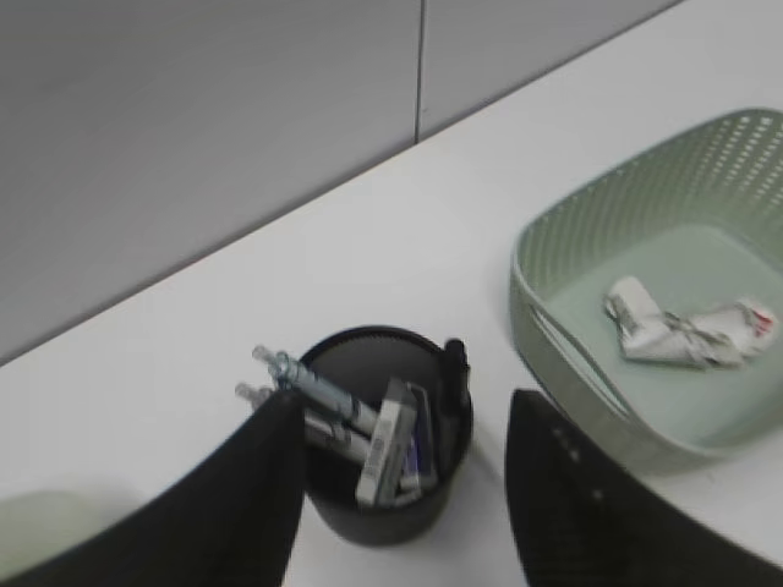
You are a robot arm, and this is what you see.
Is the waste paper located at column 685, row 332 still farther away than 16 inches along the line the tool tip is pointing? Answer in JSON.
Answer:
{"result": false}
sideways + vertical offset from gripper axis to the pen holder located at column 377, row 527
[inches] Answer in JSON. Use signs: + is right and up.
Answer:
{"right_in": -0.4, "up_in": -4.2}
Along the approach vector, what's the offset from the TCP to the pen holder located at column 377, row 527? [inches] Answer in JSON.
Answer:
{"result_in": 3.5}
